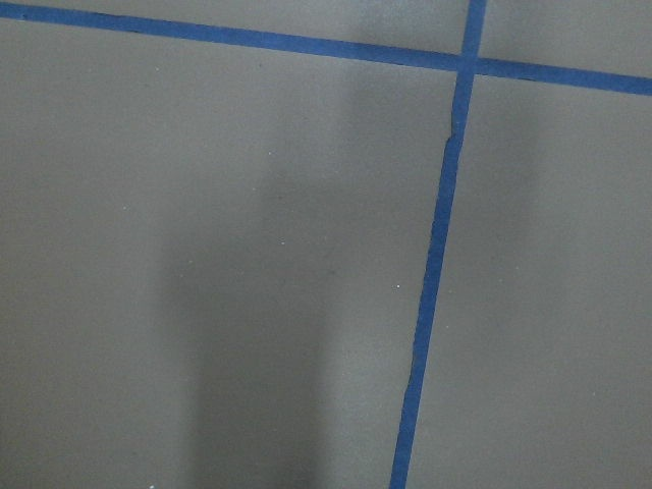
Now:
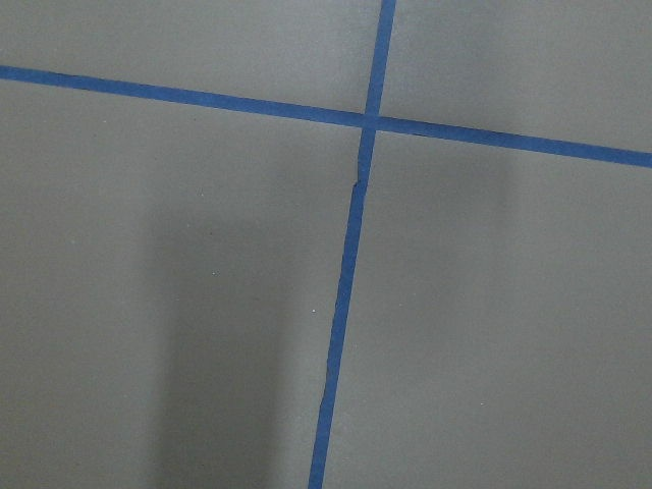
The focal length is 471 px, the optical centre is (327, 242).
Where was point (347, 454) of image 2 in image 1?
[436, 449]
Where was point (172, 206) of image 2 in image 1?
[235, 166]
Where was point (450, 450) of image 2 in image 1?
[555, 446]
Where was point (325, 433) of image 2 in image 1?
[410, 425]
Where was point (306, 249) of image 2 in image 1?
[389, 215]
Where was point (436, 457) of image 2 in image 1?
[538, 454]
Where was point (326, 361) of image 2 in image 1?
[412, 344]
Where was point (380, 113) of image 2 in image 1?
[480, 54]
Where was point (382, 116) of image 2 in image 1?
[482, 58]
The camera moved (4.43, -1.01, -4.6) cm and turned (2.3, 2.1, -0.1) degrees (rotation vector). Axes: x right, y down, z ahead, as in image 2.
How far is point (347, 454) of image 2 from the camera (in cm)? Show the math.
In image 1: (436, 449)
Lens distortion: small
With the camera's turn undone = (436, 449) rotated by (-2.3, -2.1, 0.1) degrees = (419, 470)
Shift in x = 419 − 347 = 72 px
Pixels from centre = 419 − 327 = 92 px
Depth = (focal length × move right − pixels from centre × move ahead) ÷ shift = (471 × 4.43 − 92 × (-4.6)) ÷ 72 = (2086.53 − (-423.2)) ÷ 72 = 2509.73 ÷ 72 = 34.9 cm
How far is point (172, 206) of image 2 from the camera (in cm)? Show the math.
In image 1: (235, 166)
Lens distortion: small
With the camera's turn undone = (235, 166) rotated by (-2.3, -2.1, 0.1) degrees = (218, 185)
Shift in x = 218 − 172 = 46 px
Pixels from centre = 218 − 327 = -109 px
Depth = (focal length × move right − pixels from centre × move ahead) ÷ shift = (471 × 4.43 − (-109) × (-4.6)) ÷ 46 = (2086.53 − 501.4) ÷ 46 = 1585.13 ÷ 46 = 34.5 cm
